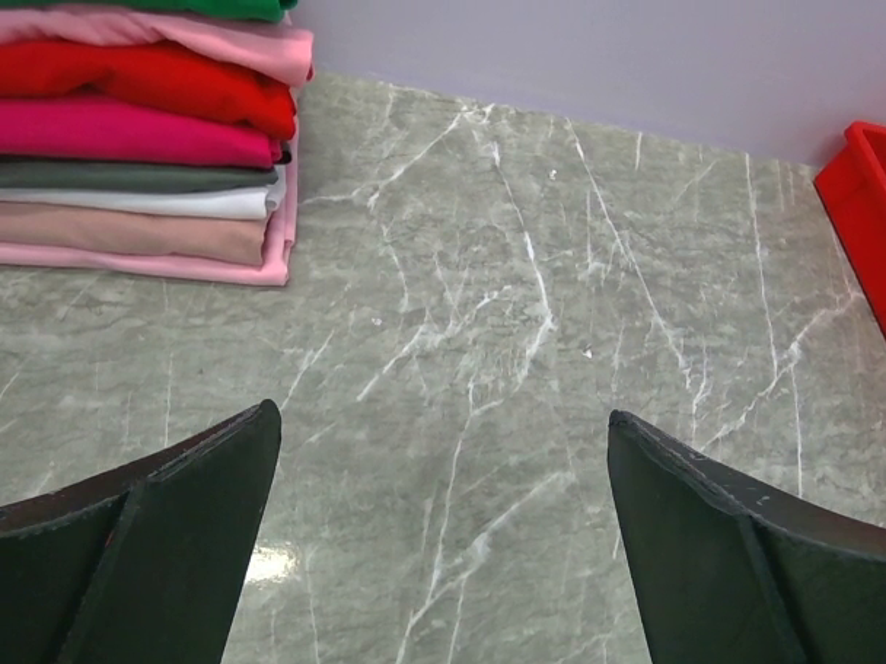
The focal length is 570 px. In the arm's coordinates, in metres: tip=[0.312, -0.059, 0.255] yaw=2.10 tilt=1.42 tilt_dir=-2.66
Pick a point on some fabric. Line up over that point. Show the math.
Fabric: at (85, 127)
Going straight down, the gripper lands at: (341, 571)
Offset right in the image ~ -0.182 m
Offset up in the image ~ 0.210 m
Image right, in the arm's axes = (cos(yaw), sin(yaw)) = (cos(2.10), sin(2.10)) = (-0.505, 0.863)
Image up, in the arm's axes = (-sin(yaw), cos(yaw)) = (-0.863, -0.505)
Move = offset right * image right + offset up * image up = -0.182 * (-0.505, 0.863) + 0.210 * (-0.863, -0.505) = (-0.089, -0.263) m
Goal = tip + move = (0.312, -0.059) + (-0.089, -0.263) = (0.223, -0.322) m
Length of the move = sqrt((-0.089)**2 + (-0.263)**2) = 0.278 m
Lined up before the move (within 0.02 m)? 0.278 >= 0.02, so no
